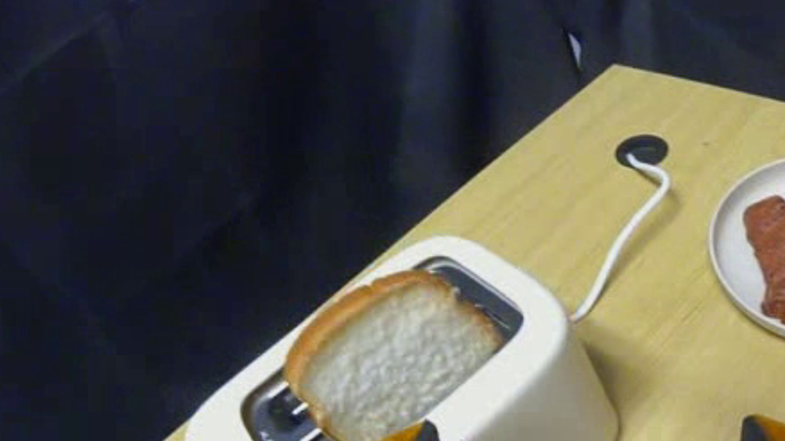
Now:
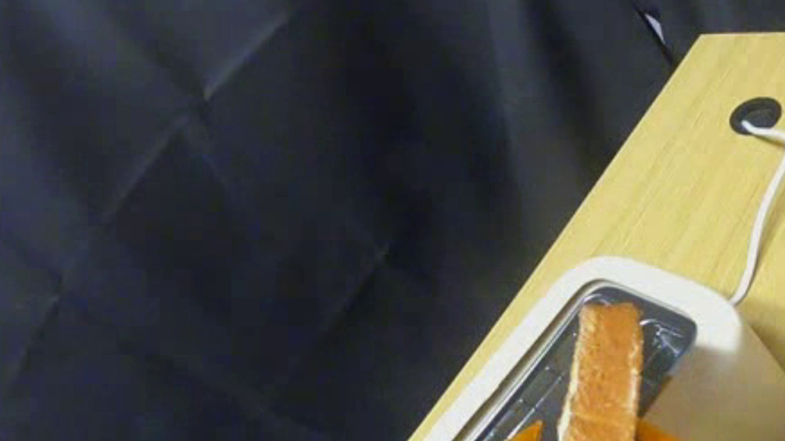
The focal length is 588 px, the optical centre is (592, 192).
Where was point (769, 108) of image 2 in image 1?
[657, 147]
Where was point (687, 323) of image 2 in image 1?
[515, 316]
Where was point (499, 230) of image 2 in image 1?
[361, 207]
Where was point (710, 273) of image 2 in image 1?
[558, 286]
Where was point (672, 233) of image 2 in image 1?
[531, 241]
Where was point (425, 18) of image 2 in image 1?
out of view
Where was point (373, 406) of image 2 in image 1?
[195, 354]
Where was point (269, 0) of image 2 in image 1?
out of view
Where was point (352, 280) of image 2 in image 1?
[206, 222]
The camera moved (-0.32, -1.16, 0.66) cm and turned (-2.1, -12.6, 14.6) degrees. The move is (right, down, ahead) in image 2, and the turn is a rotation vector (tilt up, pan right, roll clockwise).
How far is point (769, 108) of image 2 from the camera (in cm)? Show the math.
In image 1: (657, 147)
Lens distortion: too large to triangulate
Depth: about 58.1 cm
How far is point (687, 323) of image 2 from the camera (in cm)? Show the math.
In image 1: (515, 316)
Lens distortion: too large to triangulate
Depth: about 25.4 cm
